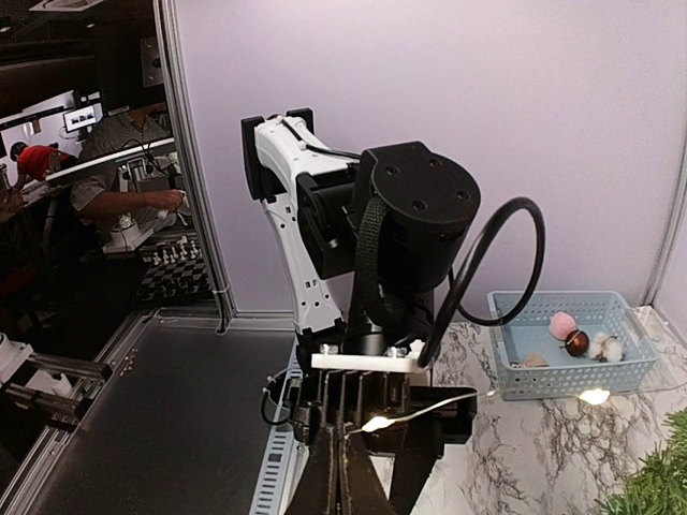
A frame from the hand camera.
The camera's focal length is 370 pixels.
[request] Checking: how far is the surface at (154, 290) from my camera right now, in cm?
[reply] Somewhere near 90.5 centimeters.
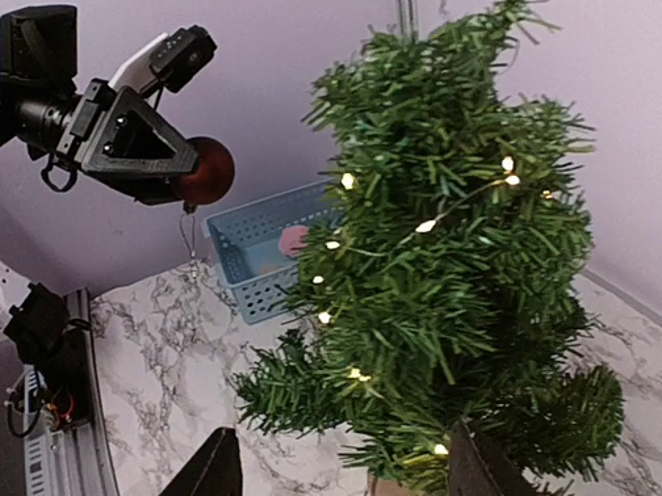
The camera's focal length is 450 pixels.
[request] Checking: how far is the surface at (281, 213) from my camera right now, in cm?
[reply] Somewhere near 80.0 centimeters.
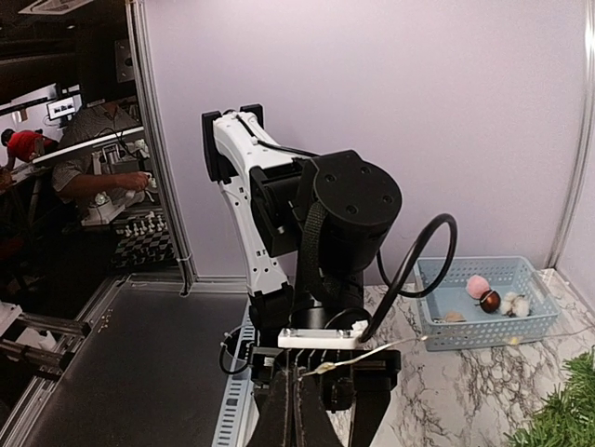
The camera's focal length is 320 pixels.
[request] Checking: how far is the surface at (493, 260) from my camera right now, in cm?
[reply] Somewhere near 64.0 centimeters.
